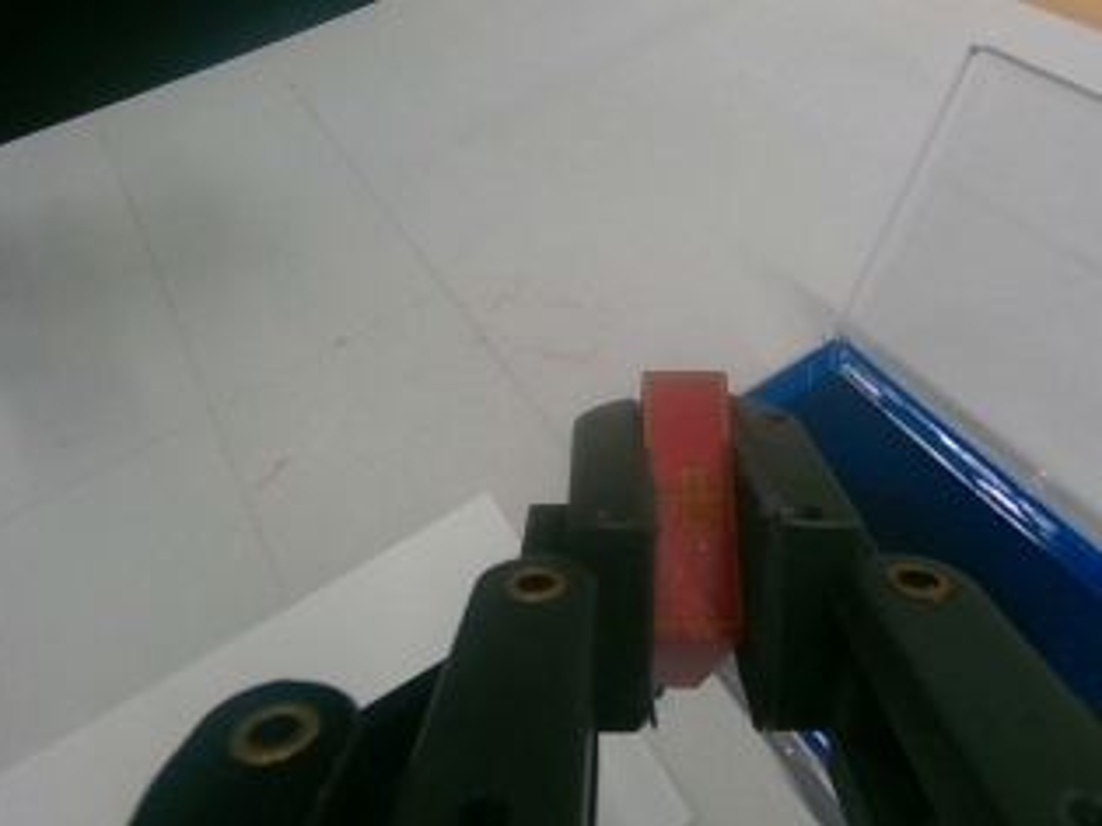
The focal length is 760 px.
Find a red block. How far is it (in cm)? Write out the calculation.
Position in the image: (687, 397)
Edges: (686, 371), (700, 682)
Span in the image = sqrt((700 - 686)**2 + (682 - 371)**2) = 311 px
True span ~ 4.1 cm
Distance from the camera = focal length * true span / span in the image = 760 * 4.1 / 311 = 10.0 cm
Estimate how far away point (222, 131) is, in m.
0.368
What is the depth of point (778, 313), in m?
0.255
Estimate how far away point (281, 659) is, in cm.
20.5
